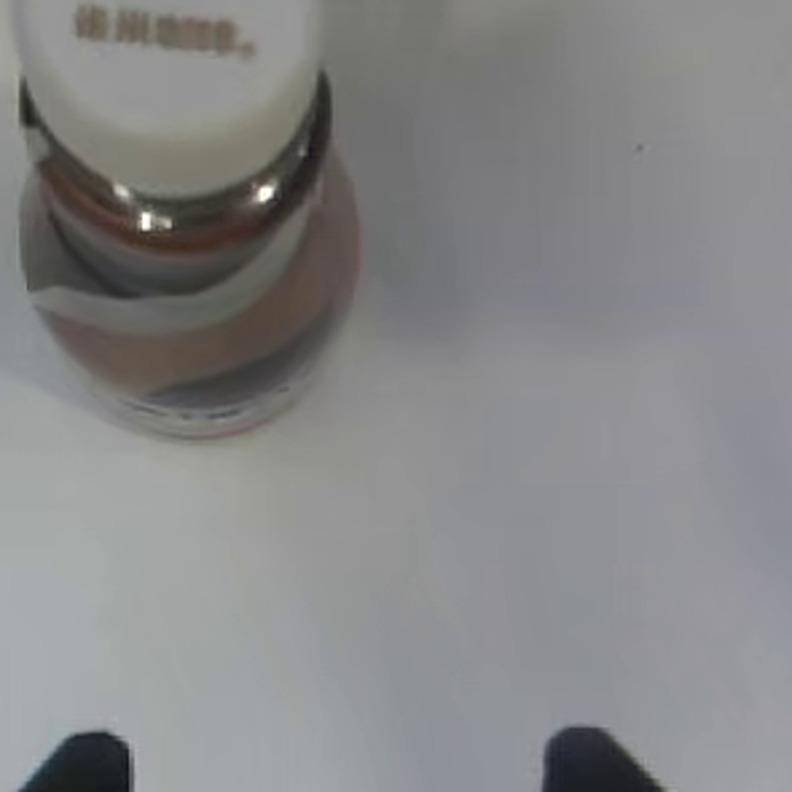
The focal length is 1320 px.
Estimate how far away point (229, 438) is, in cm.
29.7
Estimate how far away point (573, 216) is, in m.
0.307
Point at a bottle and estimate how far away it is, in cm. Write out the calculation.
Location: (189, 218)
Opposite edges: (33, 161), (334, 154)
Apparent span = √((334 - 33)² + (161 - 154)²) = 301 px
True span ≈ 3.7 cm
Distance = focal length · true span / apparent span = 1320 · 3.7 / 301 = 16.2 cm
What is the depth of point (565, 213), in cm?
30.7
